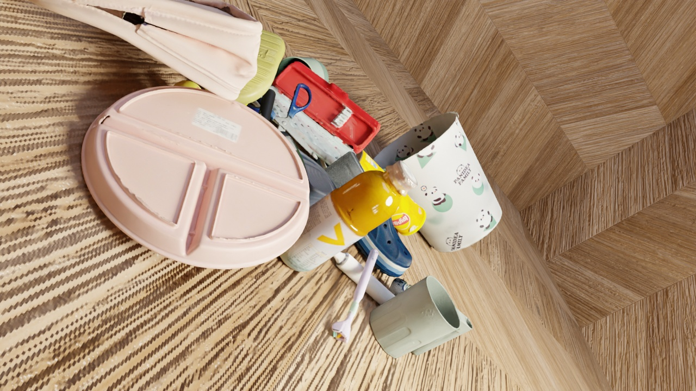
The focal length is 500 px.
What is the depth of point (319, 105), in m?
0.826
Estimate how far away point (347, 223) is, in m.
0.575
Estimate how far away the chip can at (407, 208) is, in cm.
98.7
